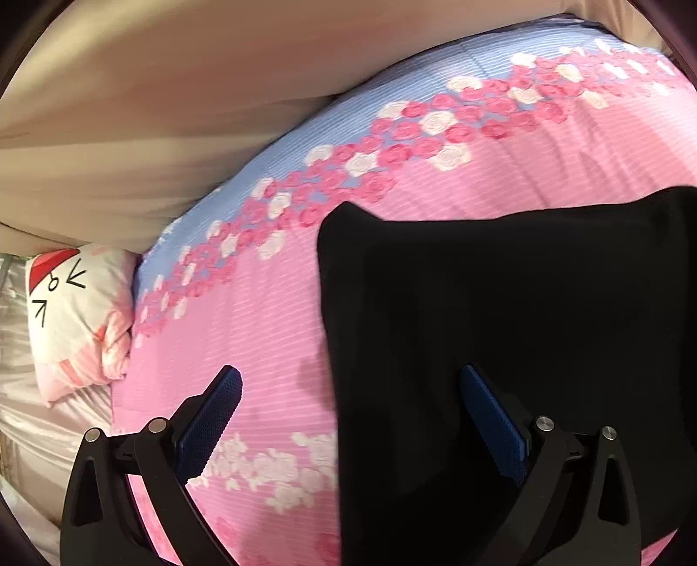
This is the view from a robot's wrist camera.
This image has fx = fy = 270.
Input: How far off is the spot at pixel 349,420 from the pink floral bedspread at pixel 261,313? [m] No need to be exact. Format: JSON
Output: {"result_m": 0.14}
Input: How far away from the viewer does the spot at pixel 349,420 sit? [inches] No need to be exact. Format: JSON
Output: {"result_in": 6}
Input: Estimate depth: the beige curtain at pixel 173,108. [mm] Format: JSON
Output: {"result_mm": 227}
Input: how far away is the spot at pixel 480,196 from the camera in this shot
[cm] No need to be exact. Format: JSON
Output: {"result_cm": 18}
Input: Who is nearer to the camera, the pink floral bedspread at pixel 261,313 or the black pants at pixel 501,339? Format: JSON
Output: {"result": "black pants"}
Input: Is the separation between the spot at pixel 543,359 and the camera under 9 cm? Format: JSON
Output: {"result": false}
